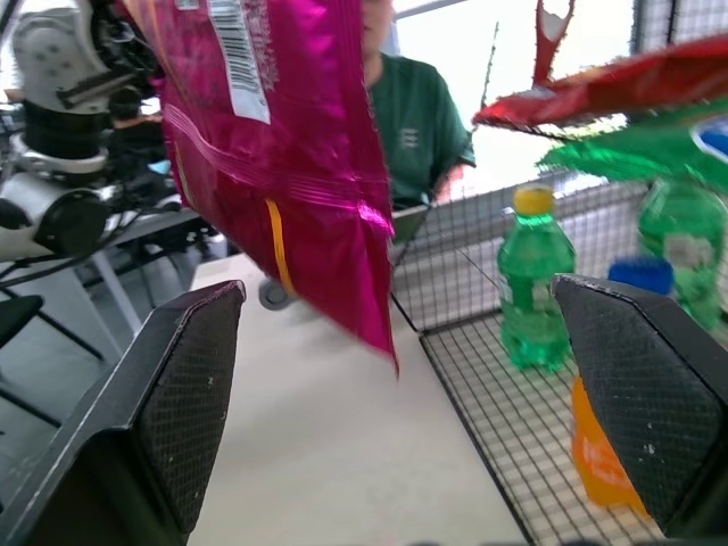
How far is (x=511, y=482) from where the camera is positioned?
297mm

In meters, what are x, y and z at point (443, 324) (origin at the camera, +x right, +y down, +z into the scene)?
(0.090, 0.055, 0.471)

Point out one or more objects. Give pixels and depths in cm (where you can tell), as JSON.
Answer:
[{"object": "bag", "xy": [286, 147]}, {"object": "green bottle", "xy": [531, 283], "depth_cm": 33.7}, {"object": "green shirt", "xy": [414, 125]}]

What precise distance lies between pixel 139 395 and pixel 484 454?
31.1 cm

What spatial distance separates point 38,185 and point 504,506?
40.9cm

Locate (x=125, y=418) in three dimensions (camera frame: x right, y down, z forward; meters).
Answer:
(-0.030, 0.019, 0.057)

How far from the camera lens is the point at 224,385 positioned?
86 mm

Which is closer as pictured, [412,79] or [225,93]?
[225,93]

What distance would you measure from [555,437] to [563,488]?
0.043m

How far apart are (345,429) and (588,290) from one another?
1.021ft

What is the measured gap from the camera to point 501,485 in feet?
0.972

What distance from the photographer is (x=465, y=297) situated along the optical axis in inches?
19.94

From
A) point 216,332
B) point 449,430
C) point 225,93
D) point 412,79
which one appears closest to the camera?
point 216,332

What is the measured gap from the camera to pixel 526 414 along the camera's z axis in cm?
34.9

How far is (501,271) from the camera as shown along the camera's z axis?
0.359 m

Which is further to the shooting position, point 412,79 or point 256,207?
point 412,79

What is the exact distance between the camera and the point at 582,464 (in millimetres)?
254

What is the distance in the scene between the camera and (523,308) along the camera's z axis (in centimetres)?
34.7
